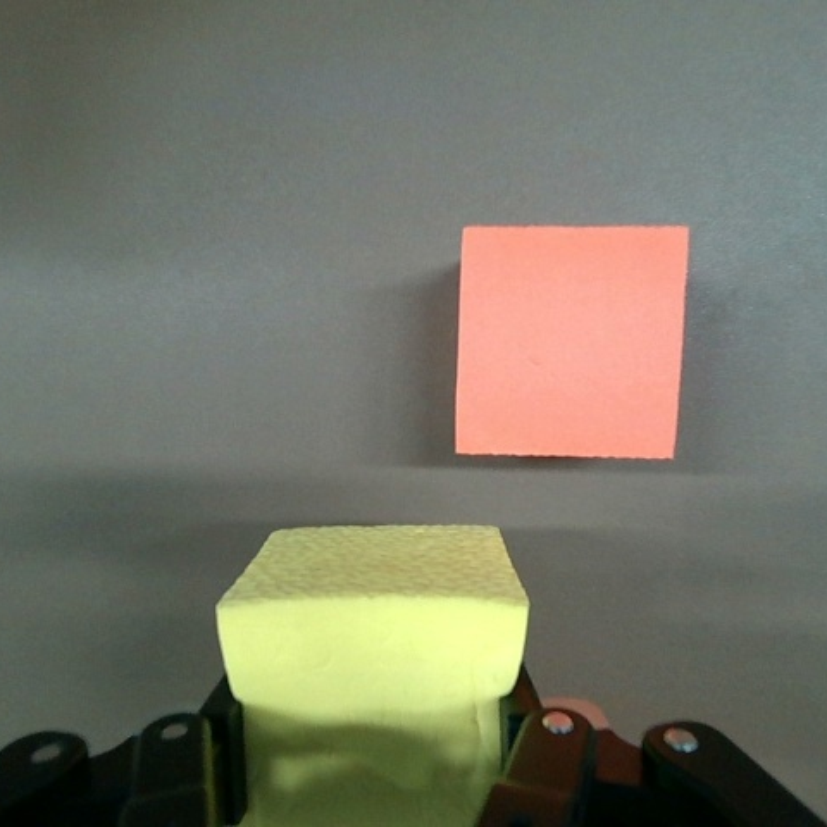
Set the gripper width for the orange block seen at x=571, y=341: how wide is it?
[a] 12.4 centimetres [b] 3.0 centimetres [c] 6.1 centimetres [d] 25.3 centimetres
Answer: c
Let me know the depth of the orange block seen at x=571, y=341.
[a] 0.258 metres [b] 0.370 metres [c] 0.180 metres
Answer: c
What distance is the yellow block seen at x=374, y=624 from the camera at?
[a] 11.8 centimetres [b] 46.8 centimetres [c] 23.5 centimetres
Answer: a
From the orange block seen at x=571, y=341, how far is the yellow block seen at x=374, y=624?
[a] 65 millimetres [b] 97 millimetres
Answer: b
